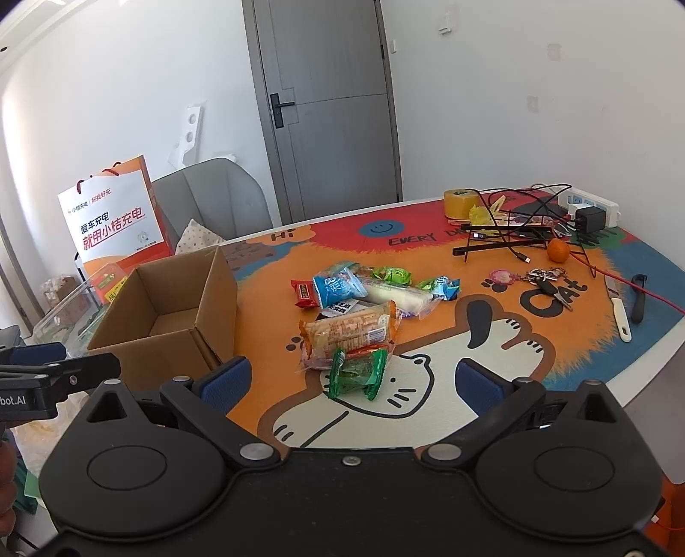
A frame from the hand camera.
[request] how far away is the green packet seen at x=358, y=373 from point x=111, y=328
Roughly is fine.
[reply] 0.32m
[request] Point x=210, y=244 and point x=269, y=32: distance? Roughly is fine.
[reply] 1.51m
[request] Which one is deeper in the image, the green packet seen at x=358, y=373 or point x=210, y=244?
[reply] point x=210, y=244
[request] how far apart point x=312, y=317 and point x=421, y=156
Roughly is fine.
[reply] 1.61m
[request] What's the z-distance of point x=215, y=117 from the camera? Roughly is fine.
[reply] 1.71m
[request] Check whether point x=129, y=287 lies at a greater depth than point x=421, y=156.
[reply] no
